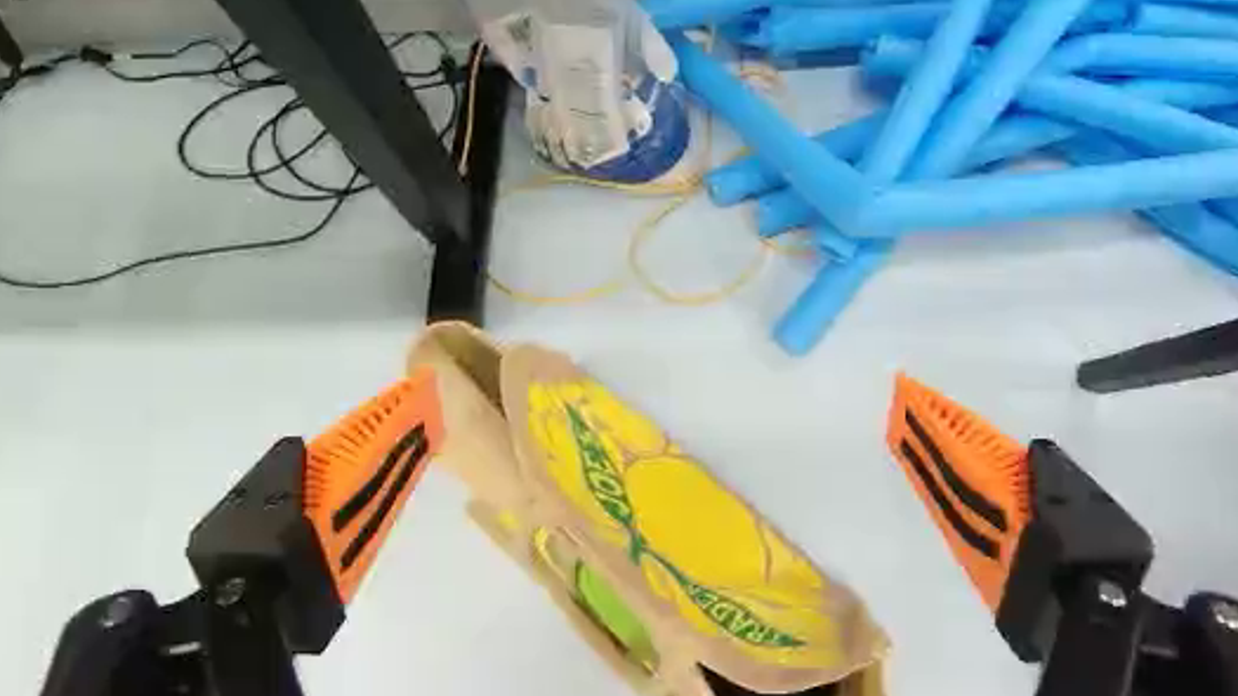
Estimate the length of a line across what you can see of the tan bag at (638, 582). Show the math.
Actual size ≈ 22.9 cm
Edge pixels: (581, 631), (738, 500)
Size in pixels = √((738 - 581)² + (631 - 500)²) = 204 px
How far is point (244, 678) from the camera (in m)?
0.091
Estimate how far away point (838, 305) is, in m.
0.740
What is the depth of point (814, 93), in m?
0.952
